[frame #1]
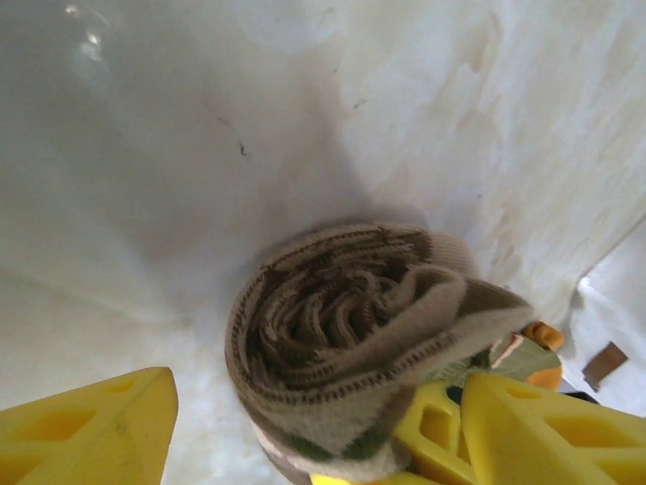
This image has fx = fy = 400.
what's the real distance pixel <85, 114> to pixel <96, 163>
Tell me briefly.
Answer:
Around 0.9 centimeters.
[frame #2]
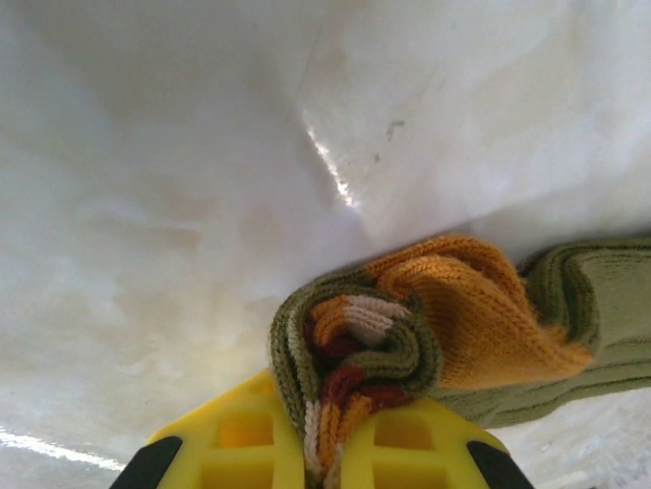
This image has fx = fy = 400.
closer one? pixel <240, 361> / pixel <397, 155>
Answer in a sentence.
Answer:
Pixel <397, 155> is nearer.
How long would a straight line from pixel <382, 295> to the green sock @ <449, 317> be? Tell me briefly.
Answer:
Somewhere around 1.8 centimeters.
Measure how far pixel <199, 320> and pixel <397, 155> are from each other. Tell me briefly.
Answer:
Somewhere around 5.3 centimeters.
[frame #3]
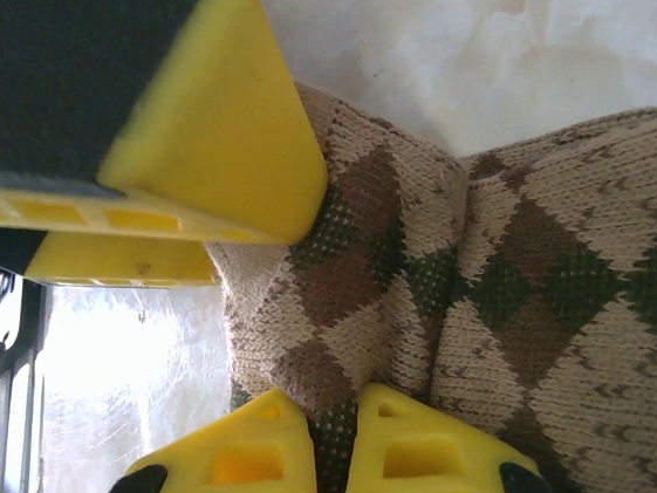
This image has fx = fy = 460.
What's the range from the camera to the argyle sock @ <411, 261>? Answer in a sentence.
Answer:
I'd estimate 9.2 centimeters.
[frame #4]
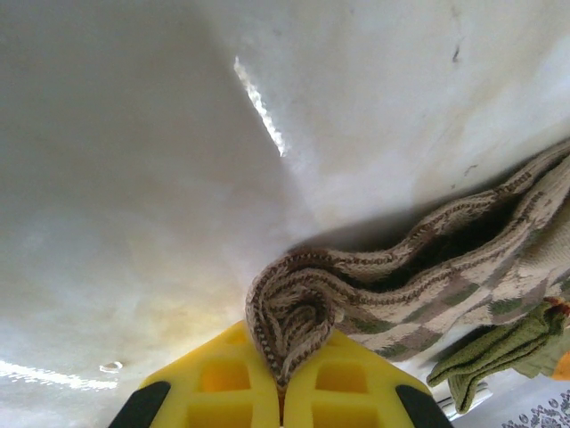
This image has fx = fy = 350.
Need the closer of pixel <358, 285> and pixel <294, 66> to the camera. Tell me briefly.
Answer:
Pixel <294, 66>.
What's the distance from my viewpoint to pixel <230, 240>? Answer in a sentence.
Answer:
It's 7.5 centimeters away.
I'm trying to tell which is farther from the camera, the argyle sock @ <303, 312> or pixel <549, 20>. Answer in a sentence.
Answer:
It would be the argyle sock @ <303, 312>.
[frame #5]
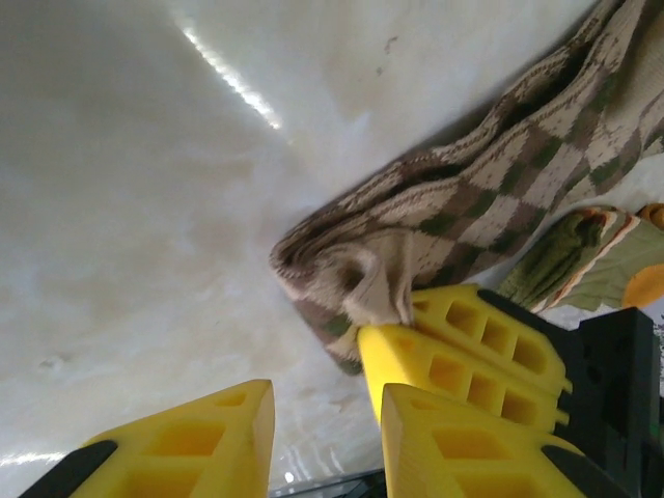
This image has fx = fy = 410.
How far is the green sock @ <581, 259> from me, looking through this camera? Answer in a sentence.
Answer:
I'd say 19.8 centimeters.
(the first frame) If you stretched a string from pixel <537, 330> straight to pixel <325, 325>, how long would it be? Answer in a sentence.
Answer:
It's about 29.4 centimeters.
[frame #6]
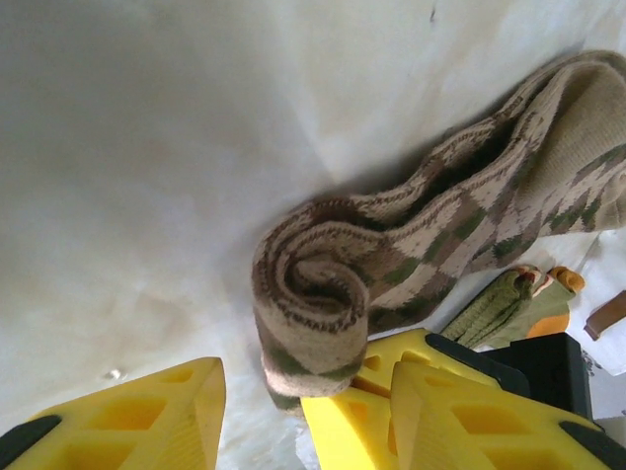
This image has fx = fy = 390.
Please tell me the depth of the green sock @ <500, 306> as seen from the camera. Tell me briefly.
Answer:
Depth: 22.7 centimeters.
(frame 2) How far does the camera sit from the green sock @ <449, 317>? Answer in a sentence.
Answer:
That's 9.1 centimeters.
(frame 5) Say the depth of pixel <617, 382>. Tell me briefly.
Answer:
13.5 centimeters or so.
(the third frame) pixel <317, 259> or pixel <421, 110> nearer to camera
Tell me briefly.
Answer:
Pixel <317, 259>, it seems.
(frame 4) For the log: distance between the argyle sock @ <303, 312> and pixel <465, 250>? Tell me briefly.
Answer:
About 5.7 centimeters.
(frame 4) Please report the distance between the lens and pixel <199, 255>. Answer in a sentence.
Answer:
It's 7.5 centimeters away.
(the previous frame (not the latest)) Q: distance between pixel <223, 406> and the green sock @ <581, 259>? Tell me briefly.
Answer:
Around 19.1 centimeters, point to point.
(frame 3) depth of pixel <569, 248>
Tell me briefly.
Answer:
Estimated at 8.2 centimeters.
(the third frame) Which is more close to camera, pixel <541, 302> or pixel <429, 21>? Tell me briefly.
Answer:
Pixel <541, 302>, by the look of it.
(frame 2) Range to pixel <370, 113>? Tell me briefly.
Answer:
6.7 centimeters, roughly.
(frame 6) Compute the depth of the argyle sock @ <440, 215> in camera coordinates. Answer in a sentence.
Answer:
I'd estimate 10.7 centimeters.
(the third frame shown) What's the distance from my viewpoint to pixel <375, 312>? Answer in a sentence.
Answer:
It's 8.7 centimeters away.
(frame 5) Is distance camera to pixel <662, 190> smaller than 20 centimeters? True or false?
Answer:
false
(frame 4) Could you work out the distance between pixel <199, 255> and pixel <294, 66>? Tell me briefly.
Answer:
Approximately 4.3 centimeters.
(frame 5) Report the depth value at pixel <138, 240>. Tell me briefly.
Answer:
8.6 centimeters.
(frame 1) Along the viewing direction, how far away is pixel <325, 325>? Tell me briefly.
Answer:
Maybe 11.0 centimeters.
